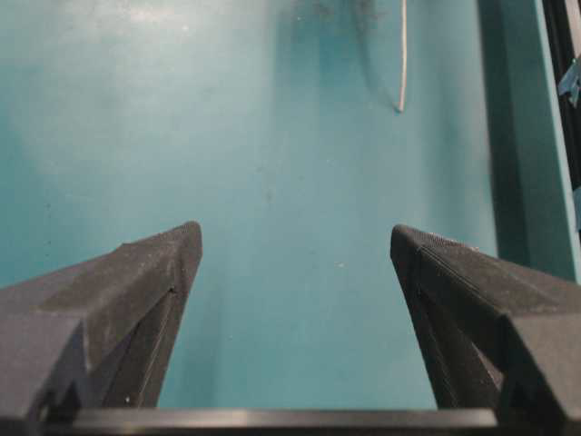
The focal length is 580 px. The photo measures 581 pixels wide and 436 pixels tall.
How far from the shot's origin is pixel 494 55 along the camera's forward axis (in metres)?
0.30

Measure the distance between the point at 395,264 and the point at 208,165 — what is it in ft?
0.42

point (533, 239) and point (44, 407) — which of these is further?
point (533, 239)

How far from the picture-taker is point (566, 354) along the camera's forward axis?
87 millimetres

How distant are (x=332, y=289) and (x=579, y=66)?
0.470 ft

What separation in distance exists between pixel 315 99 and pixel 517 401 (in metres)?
0.21

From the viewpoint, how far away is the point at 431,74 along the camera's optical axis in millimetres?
291

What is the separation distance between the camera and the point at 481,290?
10.4cm

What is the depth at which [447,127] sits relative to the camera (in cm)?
27.7

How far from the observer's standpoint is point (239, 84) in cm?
28.2

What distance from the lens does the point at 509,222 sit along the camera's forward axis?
25.6cm

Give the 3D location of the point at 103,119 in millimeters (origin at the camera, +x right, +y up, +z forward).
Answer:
(-83, 44, 271)

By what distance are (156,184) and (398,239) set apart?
0.447ft

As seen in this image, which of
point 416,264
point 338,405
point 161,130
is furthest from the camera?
point 161,130

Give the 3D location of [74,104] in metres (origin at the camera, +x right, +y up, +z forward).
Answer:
(-0.098, 0.052, 0.274)

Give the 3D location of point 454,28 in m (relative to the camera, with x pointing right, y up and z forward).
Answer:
(0.092, 0.098, 0.304)

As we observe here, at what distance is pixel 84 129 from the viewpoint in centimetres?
26.8

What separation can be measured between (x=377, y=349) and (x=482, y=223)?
0.247ft

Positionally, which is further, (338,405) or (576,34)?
(576,34)

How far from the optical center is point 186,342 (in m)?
0.23

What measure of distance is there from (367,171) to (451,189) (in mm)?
39

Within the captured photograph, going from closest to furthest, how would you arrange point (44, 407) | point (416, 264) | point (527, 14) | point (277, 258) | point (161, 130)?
point (44, 407) < point (416, 264) < point (277, 258) < point (161, 130) < point (527, 14)

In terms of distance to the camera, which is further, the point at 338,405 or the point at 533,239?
the point at 533,239
